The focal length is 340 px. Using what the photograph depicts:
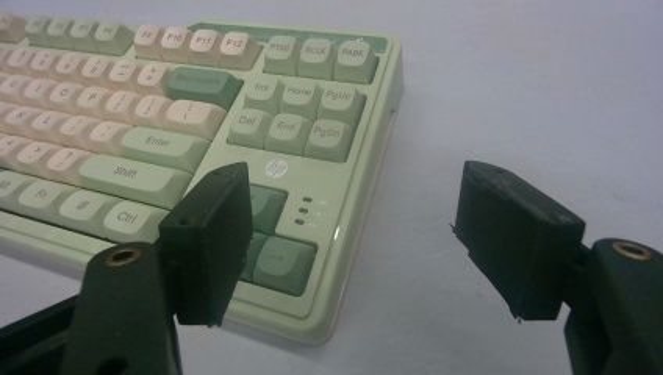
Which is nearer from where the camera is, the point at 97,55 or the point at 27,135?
the point at 27,135

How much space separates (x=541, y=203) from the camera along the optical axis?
75 millimetres

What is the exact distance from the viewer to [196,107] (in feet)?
0.53

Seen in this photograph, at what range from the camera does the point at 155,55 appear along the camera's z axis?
191 millimetres

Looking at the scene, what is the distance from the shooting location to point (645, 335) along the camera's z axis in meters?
0.05

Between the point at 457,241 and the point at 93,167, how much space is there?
6.45 inches

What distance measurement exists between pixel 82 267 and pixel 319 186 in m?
0.10

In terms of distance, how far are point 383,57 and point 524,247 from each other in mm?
126

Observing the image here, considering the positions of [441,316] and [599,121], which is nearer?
[441,316]

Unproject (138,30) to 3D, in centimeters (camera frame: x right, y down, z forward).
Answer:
(-11.9, -9.7, 20.8)

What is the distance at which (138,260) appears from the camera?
0.07 meters

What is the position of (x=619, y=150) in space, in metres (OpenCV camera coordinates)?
(0.138, -0.017, 0.161)

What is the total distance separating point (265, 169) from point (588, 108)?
169 millimetres

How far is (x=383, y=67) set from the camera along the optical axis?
167mm

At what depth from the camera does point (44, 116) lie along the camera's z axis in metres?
0.17

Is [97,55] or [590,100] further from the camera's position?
[97,55]

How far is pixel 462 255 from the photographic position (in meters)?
0.14

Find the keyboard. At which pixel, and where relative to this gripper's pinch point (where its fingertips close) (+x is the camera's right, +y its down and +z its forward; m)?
(313,117), offset (-0.017, -0.038, 0.043)
